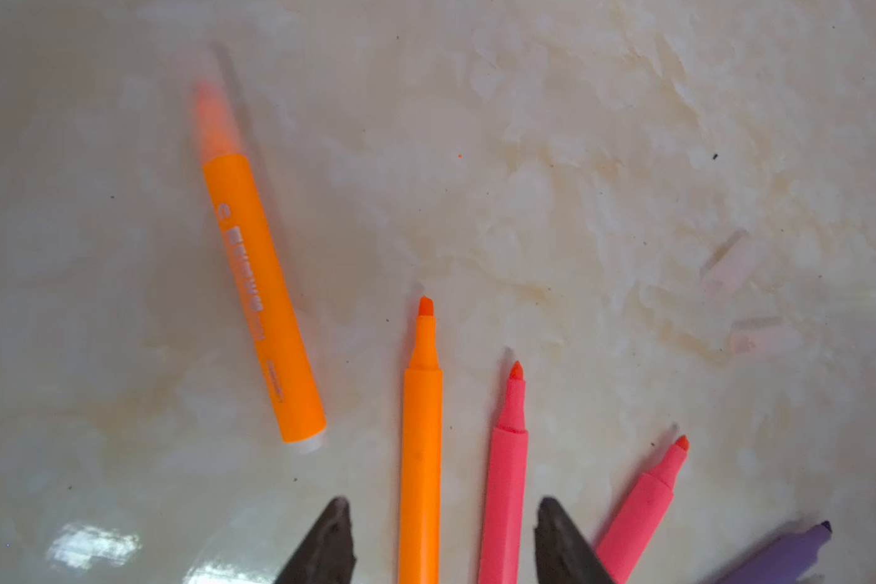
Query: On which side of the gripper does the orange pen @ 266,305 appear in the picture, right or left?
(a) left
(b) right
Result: a
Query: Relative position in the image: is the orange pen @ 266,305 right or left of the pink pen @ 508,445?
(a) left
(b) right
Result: a
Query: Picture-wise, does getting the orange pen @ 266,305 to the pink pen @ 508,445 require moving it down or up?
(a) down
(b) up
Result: a
